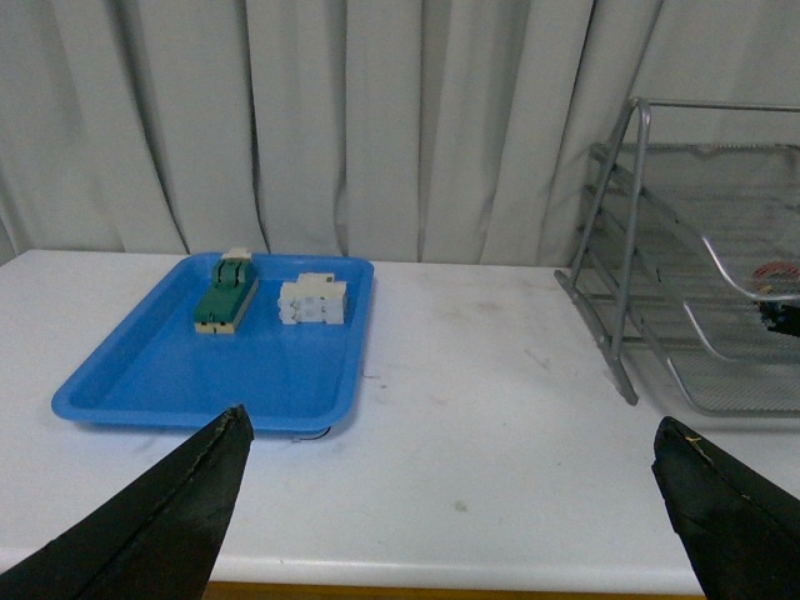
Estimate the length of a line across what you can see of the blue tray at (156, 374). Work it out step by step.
True size ≈ 25.5 cm
Edges: (110, 334), (361, 349)
Size in the image = √((361 - 110)² + (349 - 334)²) = 251 px
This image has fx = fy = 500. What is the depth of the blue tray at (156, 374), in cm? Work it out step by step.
Distance = focal length · true size / size in the image = 500 · 25.5 / 251 = 50.8 cm
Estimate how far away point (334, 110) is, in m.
0.60
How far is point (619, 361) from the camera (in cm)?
52.4
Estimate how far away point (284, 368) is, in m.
0.52
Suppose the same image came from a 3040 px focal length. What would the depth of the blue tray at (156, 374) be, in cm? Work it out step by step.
Distance = focal length · true size / size in the image = 3040 · 25.5 / 251 = 308.8 cm
